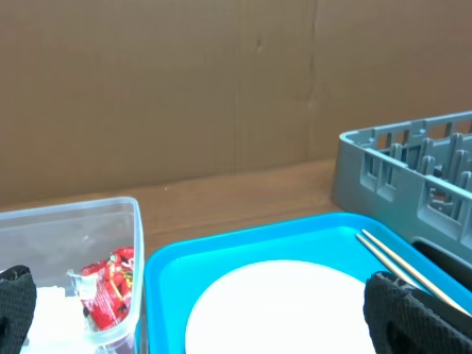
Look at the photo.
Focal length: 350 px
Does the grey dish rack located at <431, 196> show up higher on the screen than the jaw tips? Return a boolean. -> true
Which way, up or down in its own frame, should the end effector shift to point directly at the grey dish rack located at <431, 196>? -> down
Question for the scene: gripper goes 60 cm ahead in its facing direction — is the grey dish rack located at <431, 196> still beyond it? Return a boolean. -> false
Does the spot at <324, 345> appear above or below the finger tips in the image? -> below
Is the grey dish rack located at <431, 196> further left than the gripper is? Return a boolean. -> false
